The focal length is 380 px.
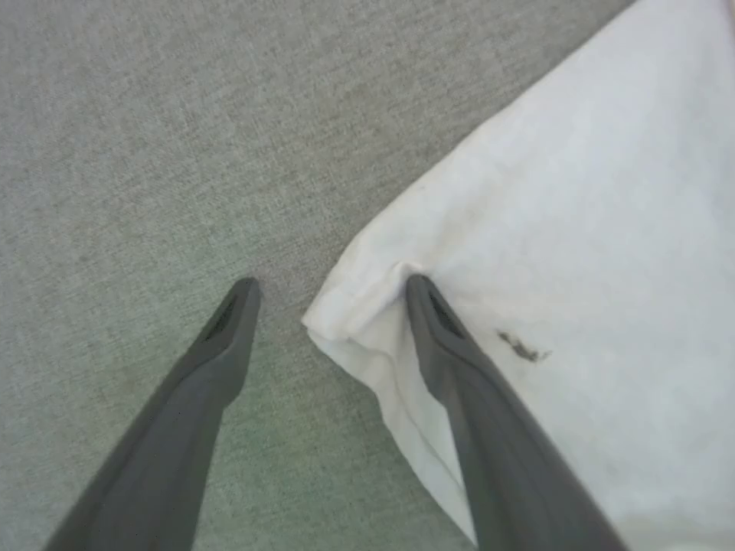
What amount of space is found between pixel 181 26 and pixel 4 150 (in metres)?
0.068

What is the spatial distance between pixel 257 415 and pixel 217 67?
9.8 cm

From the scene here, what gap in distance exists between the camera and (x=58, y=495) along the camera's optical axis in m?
0.109

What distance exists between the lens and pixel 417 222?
98 mm

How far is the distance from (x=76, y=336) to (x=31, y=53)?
0.087 metres

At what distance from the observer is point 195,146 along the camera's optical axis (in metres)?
0.097

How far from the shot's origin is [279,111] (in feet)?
0.315

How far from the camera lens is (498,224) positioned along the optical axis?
10.0cm

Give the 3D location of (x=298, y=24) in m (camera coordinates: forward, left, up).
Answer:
(0.094, 0.018, 0.067)

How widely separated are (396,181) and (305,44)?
44 mm

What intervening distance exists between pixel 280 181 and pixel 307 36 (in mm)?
39

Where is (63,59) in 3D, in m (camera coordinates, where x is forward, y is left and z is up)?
(0.092, 0.087, 0.063)

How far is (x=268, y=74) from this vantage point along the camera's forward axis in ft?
0.312

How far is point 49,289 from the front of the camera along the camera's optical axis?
10.3cm

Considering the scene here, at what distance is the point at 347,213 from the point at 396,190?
1.4cm

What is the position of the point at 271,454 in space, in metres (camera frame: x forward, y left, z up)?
(0.105, 0.028, -0.051)

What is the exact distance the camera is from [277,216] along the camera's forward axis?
98 mm

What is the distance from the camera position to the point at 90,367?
0.106 metres
